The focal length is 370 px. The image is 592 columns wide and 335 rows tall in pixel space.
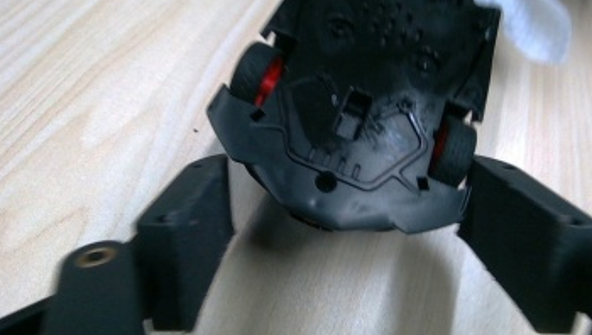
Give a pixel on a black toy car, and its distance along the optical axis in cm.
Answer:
[354,78], 8.4 cm

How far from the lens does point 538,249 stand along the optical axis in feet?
0.218

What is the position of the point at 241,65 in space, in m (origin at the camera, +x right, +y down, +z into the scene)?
(-0.013, -0.024, 0.085)

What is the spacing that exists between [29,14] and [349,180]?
0.158m

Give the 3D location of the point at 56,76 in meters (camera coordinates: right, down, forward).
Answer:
(-0.089, -0.034, 0.139)

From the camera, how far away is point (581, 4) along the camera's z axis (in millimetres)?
166

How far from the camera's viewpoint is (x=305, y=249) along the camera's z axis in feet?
0.362

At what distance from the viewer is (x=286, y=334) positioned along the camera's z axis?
0.100m

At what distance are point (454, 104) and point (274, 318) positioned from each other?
0.073 m

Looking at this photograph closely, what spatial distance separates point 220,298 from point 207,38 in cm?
10.2

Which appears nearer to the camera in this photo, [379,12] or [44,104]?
[379,12]

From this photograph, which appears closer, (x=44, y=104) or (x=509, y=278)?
(x=509, y=278)

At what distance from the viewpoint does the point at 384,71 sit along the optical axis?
0.279 ft

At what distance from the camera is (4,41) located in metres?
0.147

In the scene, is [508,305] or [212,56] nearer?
[508,305]

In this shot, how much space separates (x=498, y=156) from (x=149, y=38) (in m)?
0.142

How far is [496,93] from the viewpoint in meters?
0.139

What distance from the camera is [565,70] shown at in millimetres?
146
